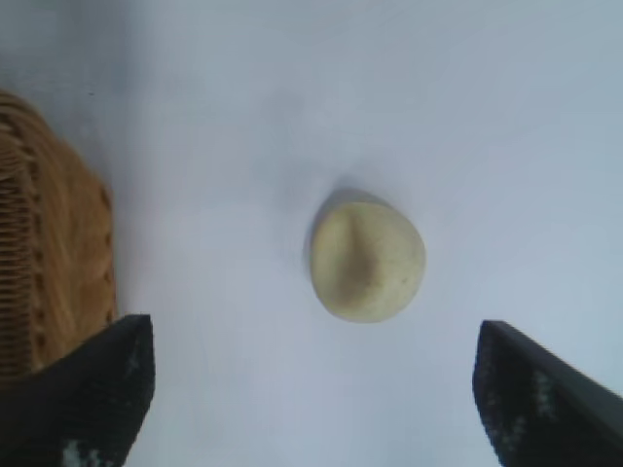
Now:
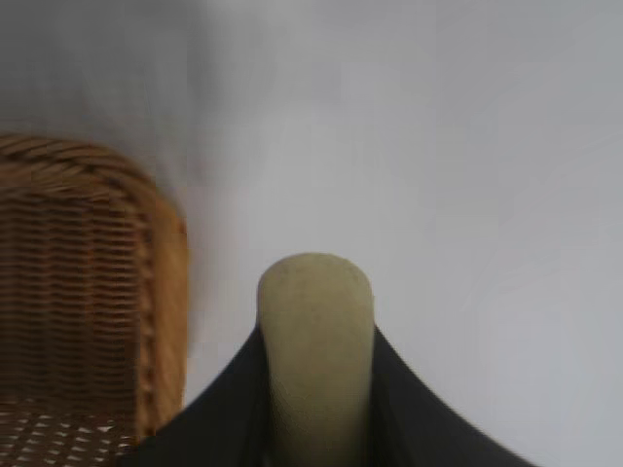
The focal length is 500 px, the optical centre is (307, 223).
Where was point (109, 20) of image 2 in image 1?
out of view
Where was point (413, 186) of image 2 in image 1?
[334, 137]
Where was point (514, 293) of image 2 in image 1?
[451, 233]
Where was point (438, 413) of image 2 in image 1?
on the gripper
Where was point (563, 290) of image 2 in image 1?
[499, 223]
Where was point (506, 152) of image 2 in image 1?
[419, 91]
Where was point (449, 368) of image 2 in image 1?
[398, 320]
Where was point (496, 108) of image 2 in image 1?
[403, 49]
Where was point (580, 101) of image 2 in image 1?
[482, 31]
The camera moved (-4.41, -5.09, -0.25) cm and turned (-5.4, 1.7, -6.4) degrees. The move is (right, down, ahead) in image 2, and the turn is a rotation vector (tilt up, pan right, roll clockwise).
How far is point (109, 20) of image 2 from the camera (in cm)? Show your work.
Same point in image 1: out of view, so can't triangulate
Depth ≈ 26.6 cm
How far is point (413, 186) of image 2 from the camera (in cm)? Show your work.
Same point in image 1: (334, 137)
Lens distortion: small
With the camera's turn undone = (334, 137) rotated by (5.4, -1.7, 6.4) degrees = (332, 91)
Disparity in y = 91 - 186 = -95 px
Pixels from centre = 91 - 223 = -132 px
Depth = (focal length · move down - pixels from centre · move ahead) / disparity = (500 · (-5.09) - (-132) · (-0.25)) / (-95) = (-2545 - 33) / (-95) = -2578 / (-95) = 27.1 cm
